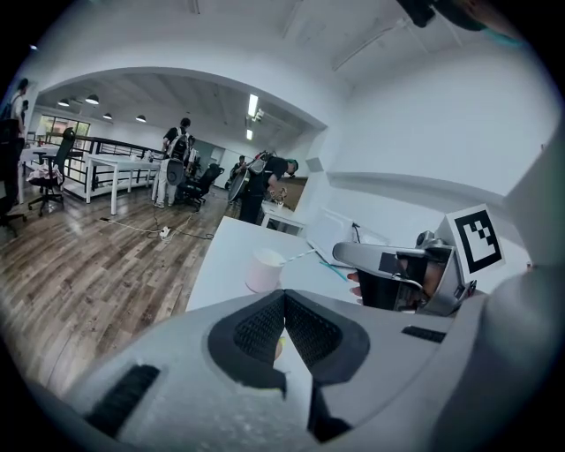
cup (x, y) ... (x=265, y=271)
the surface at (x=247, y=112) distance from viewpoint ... 3032 mm
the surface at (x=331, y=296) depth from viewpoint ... 407 mm
